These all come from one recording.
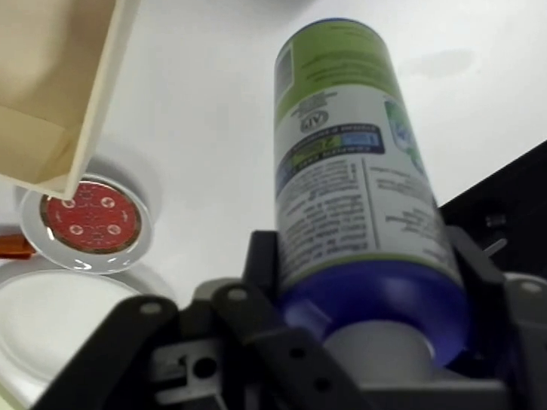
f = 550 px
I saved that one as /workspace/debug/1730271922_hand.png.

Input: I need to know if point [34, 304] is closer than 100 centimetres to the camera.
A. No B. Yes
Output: B
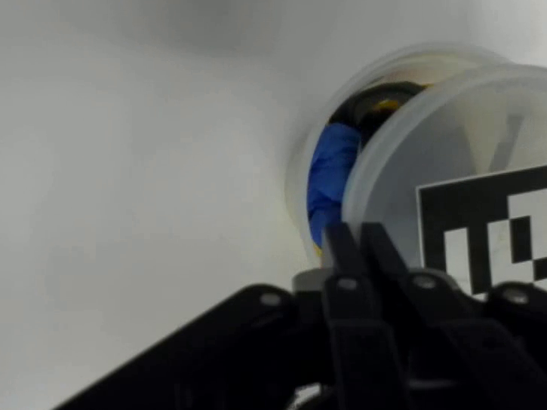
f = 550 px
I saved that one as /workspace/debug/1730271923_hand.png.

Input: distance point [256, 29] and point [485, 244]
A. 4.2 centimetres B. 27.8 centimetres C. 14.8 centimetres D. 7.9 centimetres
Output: C
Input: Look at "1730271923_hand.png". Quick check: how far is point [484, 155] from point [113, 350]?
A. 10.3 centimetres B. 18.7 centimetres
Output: B
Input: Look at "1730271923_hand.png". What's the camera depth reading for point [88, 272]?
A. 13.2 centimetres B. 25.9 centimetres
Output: B
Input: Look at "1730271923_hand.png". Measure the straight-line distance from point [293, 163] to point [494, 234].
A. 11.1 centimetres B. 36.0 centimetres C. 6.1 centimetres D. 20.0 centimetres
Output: A
